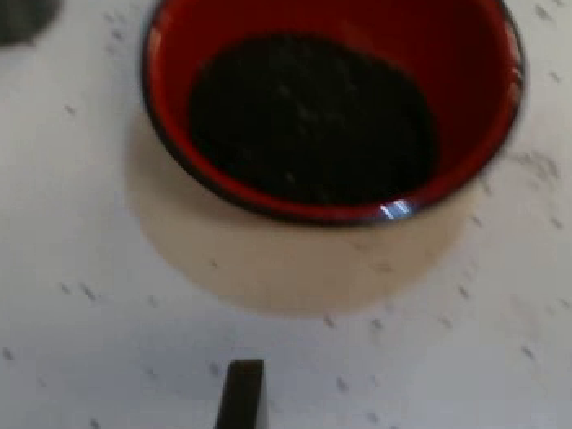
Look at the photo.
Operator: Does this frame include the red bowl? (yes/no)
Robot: Yes
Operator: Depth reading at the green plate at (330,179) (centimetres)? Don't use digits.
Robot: No green plate in this image
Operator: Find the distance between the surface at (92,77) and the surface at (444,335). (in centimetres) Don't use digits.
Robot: Twenty centimetres
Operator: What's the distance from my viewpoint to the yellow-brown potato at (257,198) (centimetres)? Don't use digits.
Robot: Not in this picture
